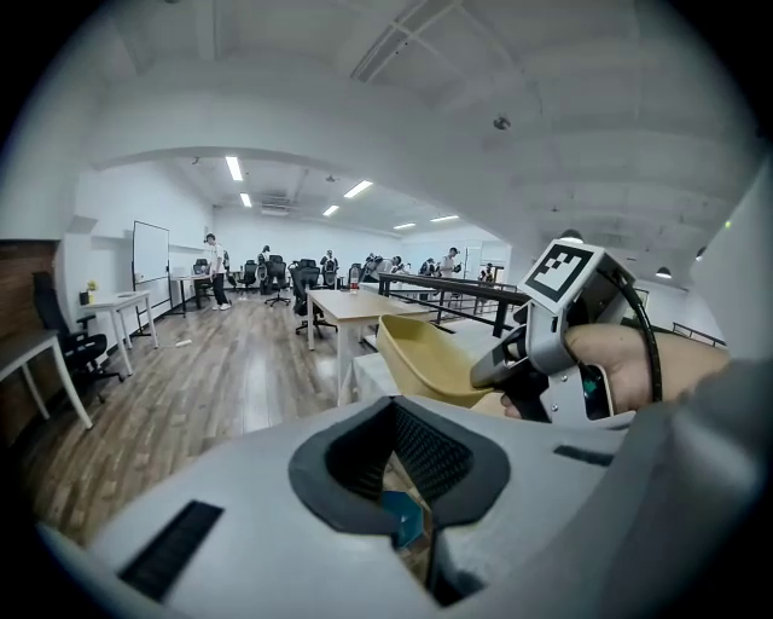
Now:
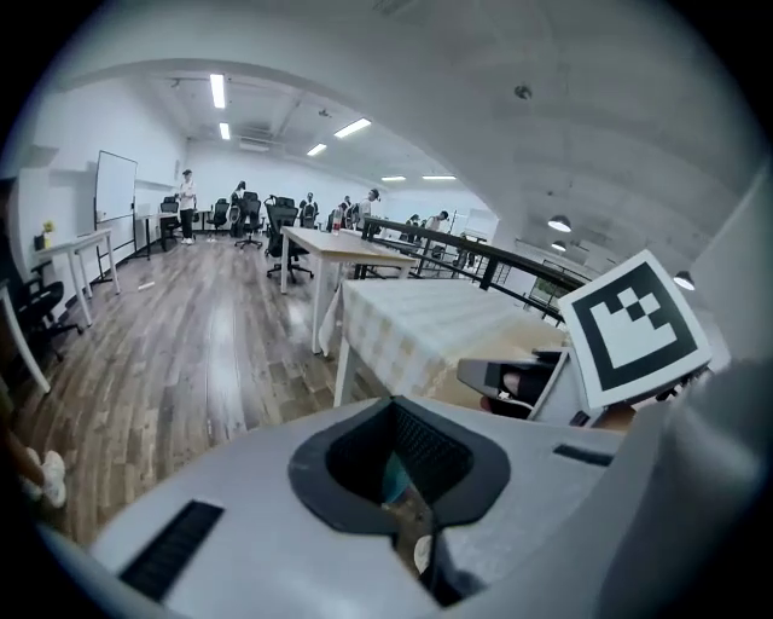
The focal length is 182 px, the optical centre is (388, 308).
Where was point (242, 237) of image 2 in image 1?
[271, 295]
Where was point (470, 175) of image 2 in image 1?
[472, 214]
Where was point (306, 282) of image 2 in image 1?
[332, 336]
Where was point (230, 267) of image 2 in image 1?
[261, 326]
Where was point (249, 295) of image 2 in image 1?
[279, 353]
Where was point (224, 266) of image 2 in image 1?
[255, 325]
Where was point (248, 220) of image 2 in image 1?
[275, 280]
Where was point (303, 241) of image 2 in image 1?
[323, 306]
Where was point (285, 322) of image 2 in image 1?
[314, 378]
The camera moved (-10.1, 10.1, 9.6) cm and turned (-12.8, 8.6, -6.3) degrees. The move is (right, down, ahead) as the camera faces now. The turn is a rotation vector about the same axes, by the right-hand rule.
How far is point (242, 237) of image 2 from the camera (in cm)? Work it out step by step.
Same point in image 1: (271, 295)
Lens distortion: too large to triangulate
Depth: about 392.1 cm
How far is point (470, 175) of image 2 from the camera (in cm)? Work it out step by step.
Same point in image 1: (472, 214)
Lens distortion: too large to triangulate
Depth: about 277.0 cm
